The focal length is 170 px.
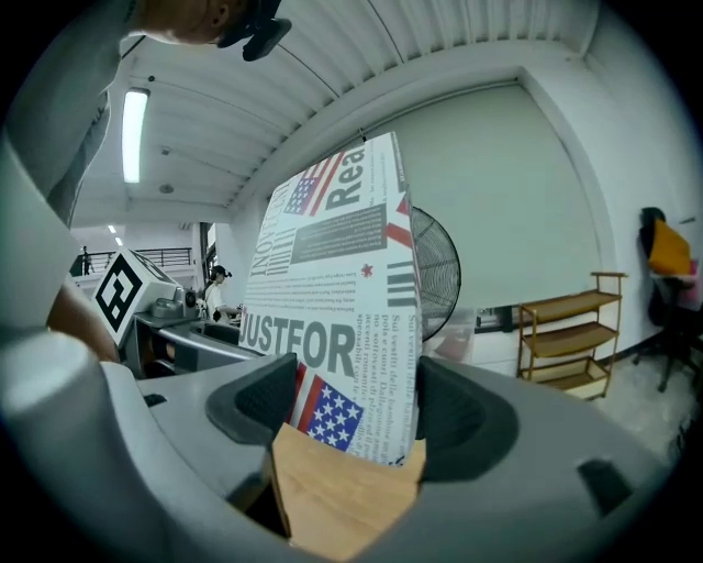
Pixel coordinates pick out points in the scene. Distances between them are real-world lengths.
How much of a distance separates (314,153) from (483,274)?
1966 millimetres

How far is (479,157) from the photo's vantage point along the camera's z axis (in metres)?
0.879

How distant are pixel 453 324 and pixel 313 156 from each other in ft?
6.695

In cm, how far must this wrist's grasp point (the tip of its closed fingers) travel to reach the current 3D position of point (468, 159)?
152.0

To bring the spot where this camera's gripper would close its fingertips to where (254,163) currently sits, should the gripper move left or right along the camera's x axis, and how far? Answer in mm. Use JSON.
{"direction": "left", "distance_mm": 1240}

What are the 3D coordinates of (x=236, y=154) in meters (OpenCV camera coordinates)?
(-1.357, -1.456, 1.430)

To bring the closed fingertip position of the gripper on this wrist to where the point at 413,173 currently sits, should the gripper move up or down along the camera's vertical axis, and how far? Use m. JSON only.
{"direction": "up", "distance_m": 0.913}

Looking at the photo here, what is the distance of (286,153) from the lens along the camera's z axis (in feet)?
5.061

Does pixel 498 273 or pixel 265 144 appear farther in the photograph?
pixel 265 144

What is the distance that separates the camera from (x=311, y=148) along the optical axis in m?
1.445

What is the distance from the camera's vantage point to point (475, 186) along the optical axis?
94.8 centimetres

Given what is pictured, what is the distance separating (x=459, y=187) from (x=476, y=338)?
115.8 centimetres

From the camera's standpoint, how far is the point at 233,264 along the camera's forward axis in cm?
260.9

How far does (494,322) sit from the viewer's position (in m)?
1.060

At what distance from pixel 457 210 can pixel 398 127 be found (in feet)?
3.051

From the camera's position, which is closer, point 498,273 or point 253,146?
point 498,273

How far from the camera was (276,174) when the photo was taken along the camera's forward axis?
168.6 centimetres

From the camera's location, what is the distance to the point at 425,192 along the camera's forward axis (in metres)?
1.155

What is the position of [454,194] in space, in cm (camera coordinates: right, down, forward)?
(75.5, -63.2, 104.4)

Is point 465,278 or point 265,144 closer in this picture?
point 465,278

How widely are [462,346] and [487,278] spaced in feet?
1.762

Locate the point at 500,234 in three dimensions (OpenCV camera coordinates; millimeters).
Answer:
(1033, -309, 914)

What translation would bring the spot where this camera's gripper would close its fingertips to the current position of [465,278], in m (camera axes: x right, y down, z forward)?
(0.847, -0.054, 0.995)

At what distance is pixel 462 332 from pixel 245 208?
3117 mm

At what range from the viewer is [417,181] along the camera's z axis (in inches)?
46.10
